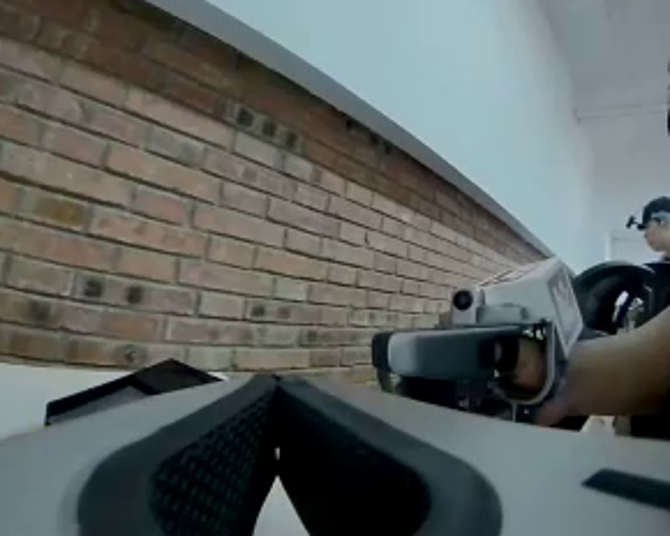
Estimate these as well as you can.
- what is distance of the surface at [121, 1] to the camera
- About 45.4 cm.
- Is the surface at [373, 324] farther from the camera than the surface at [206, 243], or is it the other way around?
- The surface at [373, 324], by depth.
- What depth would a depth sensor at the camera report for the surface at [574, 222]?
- About 293.8 cm.
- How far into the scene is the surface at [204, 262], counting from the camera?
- Close to 69.2 cm.
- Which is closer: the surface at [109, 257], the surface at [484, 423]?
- The surface at [484, 423] sits closer.
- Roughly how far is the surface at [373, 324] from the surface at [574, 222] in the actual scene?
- Roughly 277.1 cm.
